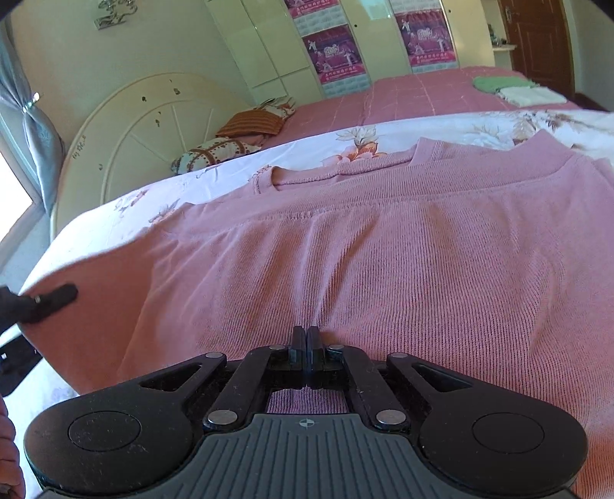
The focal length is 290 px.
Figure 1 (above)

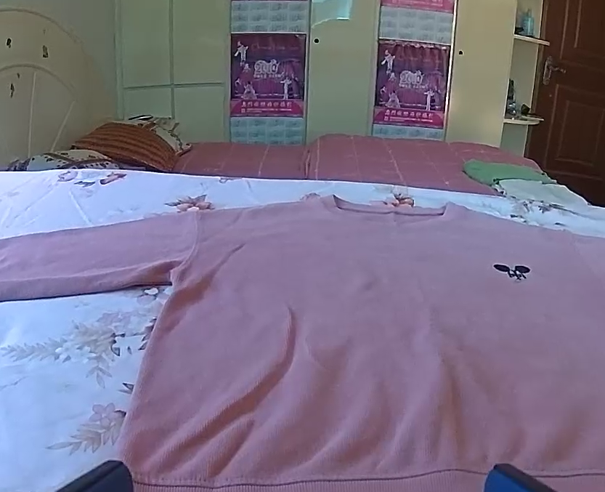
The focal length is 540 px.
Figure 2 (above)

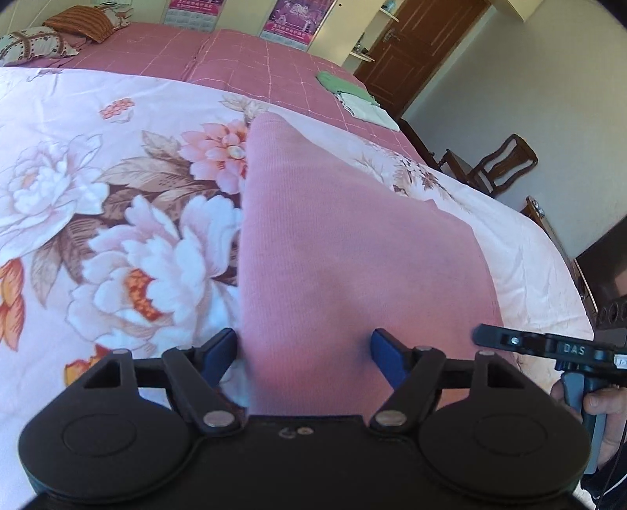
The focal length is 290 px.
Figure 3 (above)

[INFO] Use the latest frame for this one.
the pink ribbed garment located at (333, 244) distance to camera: 15.4 centimeters.
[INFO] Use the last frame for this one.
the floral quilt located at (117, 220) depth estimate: 14.8 centimeters.
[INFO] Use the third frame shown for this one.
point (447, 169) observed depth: 219.1 centimeters.
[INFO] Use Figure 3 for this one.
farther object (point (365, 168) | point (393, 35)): Point (393, 35).
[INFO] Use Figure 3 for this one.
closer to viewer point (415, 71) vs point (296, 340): Point (296, 340).
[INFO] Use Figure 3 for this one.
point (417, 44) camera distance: 219.1 centimeters.
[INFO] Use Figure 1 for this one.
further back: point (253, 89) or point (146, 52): Point (253, 89).
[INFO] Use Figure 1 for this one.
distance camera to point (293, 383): 9.8 centimeters.
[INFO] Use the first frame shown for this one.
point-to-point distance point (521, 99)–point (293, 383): 124.9 centimeters.
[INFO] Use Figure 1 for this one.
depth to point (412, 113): 92.1 centimeters.
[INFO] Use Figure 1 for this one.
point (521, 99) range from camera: 73.8 centimeters.
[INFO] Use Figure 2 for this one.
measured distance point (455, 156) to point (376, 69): 84.1 centimeters.
